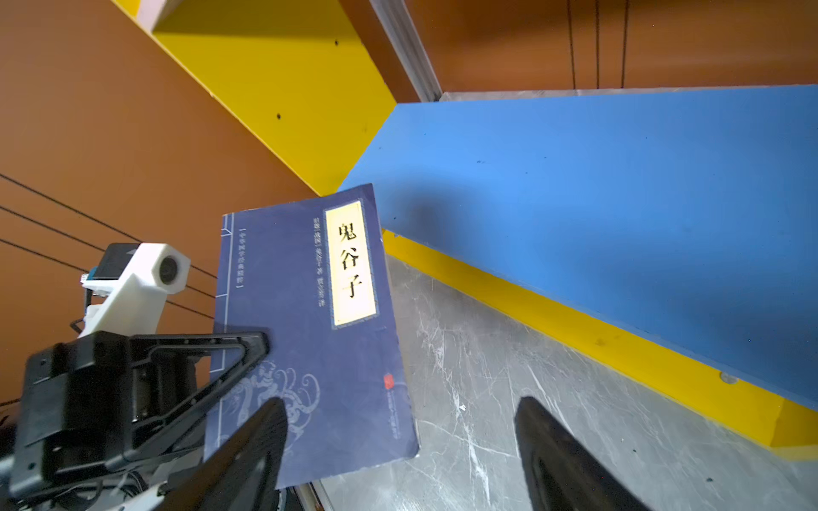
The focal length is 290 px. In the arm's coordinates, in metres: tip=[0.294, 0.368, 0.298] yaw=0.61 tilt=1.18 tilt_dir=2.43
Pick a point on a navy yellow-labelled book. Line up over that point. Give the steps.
Navy yellow-labelled book: pixel (319, 319)
Spot straight below the gripper: (504, 443)
Error right in the picture: about -0.088 m
Error up in the picture: about 0.068 m
Picture right, in the arm's axes = (cos(yaw), sin(yaw)) = (cos(0.61), sin(0.61)) = (0.820, 0.573)
Picture up, in the arm's axes = (-sin(yaw), cos(yaw)) = (-0.573, 0.820)
Move = error right * picture right + error up * picture up = -0.088 * (0.820, 0.573) + 0.068 * (-0.573, 0.820) = (-0.111, 0.005) m
Goal = tip + move = (0.294, 0.368) + (-0.111, 0.005) = (0.183, 0.373) m
Distance to move = sqrt((-0.111)^2 + 0.005^2) = 0.111 m
Already lined up (within 0.02 m)? 0.111 >= 0.02, so no
